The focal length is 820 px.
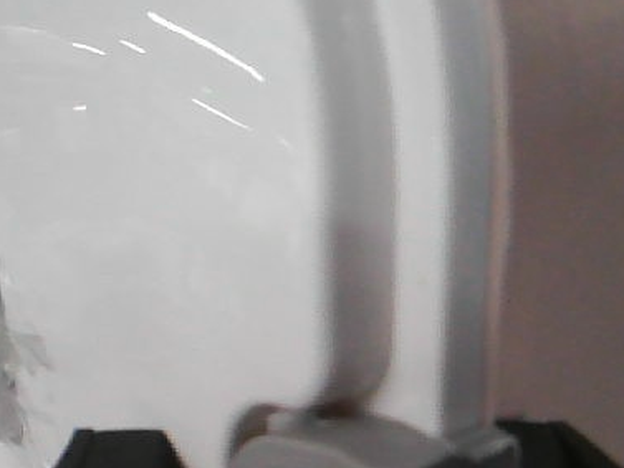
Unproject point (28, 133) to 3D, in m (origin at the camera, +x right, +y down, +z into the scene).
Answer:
(-0.041, -0.015, 0.119)

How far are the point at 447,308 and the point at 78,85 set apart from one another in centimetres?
6.1

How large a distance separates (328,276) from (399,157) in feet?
0.051

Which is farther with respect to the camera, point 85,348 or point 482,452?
point 85,348

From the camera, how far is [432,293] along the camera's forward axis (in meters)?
0.093

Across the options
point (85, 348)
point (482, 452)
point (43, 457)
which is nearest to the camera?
point (482, 452)

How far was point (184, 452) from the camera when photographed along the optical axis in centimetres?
11.6

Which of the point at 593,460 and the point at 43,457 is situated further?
the point at 43,457

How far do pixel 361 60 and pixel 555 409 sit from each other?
0.058 m

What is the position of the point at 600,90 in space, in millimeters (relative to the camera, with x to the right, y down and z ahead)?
(37, -19, 106)

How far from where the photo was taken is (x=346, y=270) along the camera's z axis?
92mm

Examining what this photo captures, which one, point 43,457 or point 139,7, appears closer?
point 139,7

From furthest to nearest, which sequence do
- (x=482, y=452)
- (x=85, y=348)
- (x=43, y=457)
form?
(x=43, y=457) → (x=85, y=348) → (x=482, y=452)

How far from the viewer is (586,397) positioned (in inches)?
4.83

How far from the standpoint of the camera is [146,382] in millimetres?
110

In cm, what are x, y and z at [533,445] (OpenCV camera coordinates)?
(2.7, 2.6, 9.8)

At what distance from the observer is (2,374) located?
0.565 ft

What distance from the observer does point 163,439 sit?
0.342 ft

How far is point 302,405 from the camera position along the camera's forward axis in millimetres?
97

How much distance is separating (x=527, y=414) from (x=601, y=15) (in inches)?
2.09

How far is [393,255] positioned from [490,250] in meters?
0.011

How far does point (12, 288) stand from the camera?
0.152 meters

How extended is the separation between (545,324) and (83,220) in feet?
0.210
